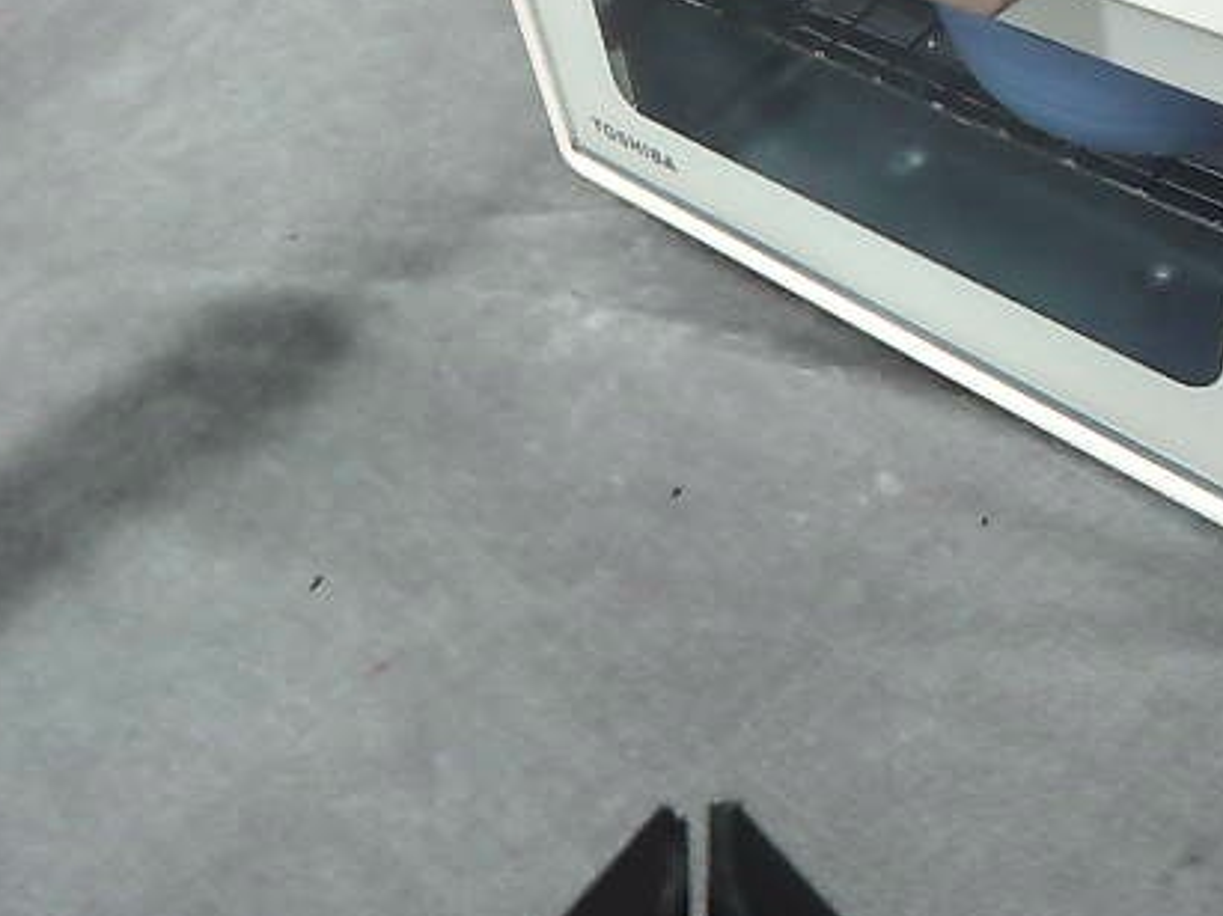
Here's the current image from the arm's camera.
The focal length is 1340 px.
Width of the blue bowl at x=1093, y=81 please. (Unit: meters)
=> Approx. 0.021 meters
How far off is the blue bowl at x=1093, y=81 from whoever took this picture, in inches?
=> Approx. 12.0 inches
